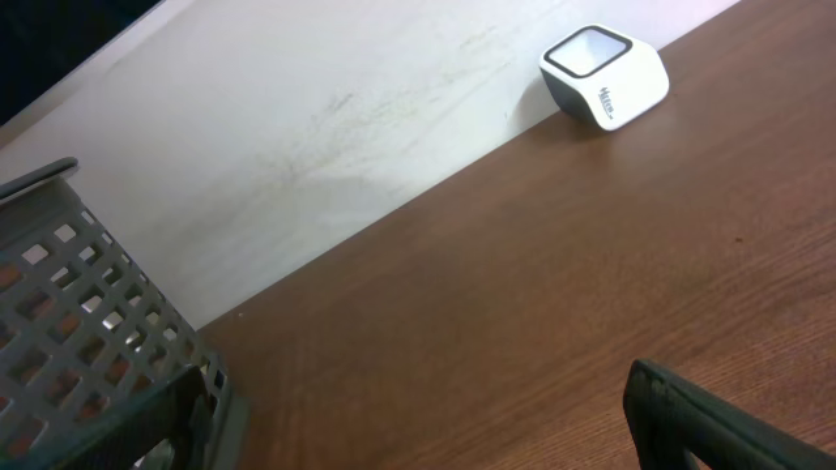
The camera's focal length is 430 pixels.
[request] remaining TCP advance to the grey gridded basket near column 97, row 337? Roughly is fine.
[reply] 20 cm
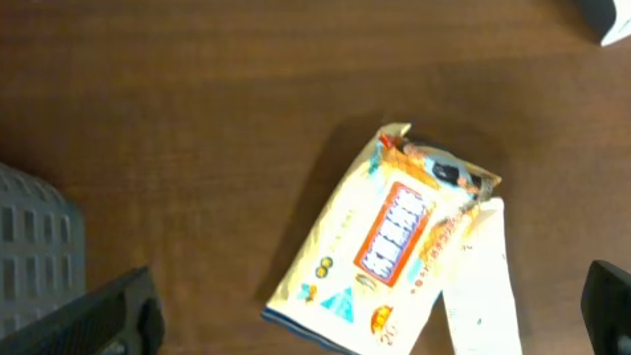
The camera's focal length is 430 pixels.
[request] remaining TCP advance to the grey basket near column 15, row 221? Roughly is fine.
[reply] 17 cm
